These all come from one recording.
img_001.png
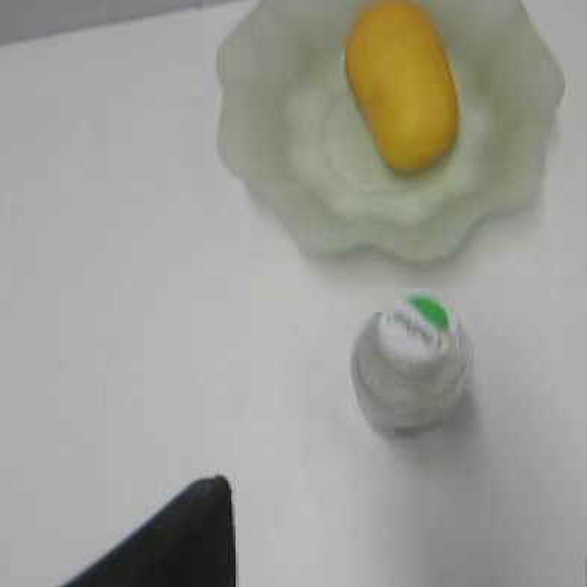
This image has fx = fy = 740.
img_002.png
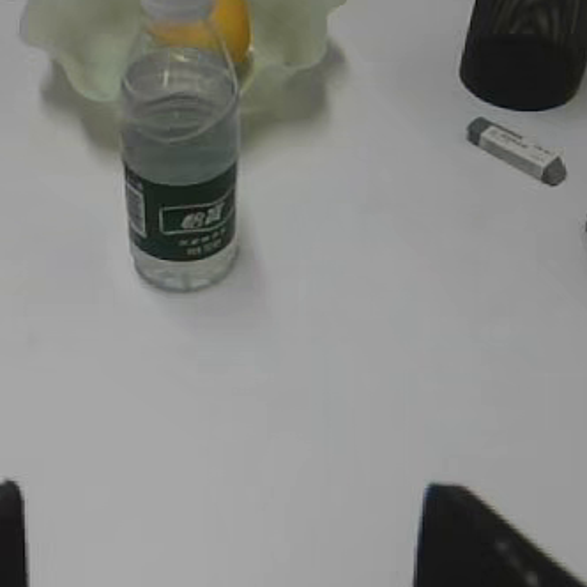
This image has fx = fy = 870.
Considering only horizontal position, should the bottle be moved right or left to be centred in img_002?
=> Right.
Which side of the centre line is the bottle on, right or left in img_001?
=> Right.
